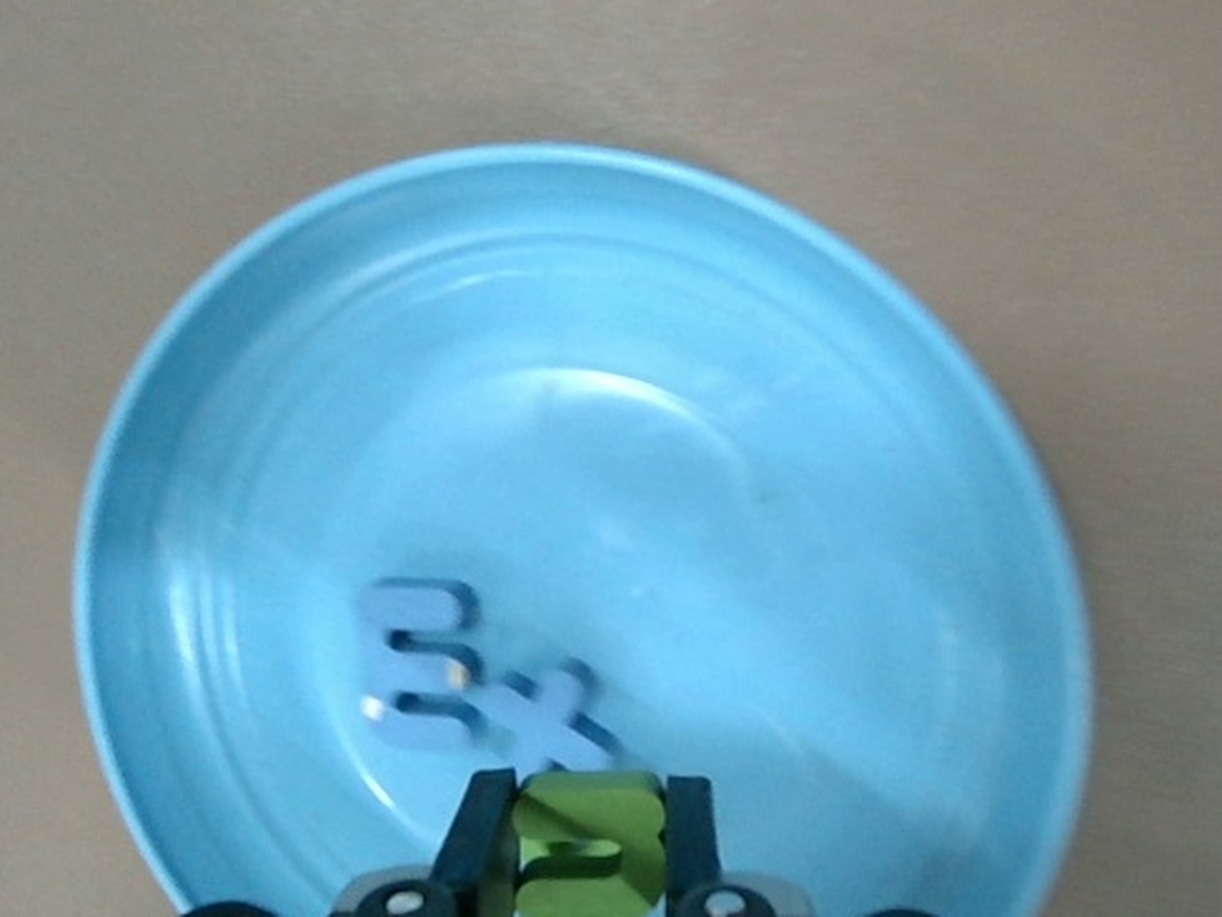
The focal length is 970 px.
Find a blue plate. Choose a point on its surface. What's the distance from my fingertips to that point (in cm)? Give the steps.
Where the fingertips would meet: at (588, 866), depth: about 16.4 cm
Blue plate: at (577, 382), depth: about 19.2 cm
Forward = object depth - fingertip depth = 19.2 - 16.4 = 2.8 cm
Right of the fingertips: about -0.4 cm
Down from the fingertips: about -8.5 cm
Straight-line distance = sqrt(forward^2 + right^2 + down^2) = sqrt(2.8^2 + (-0.4)^2 + (-8.5)^2) = 9.0 cm
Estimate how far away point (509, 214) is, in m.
0.178
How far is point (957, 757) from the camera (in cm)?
18.3
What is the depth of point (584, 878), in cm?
14.8
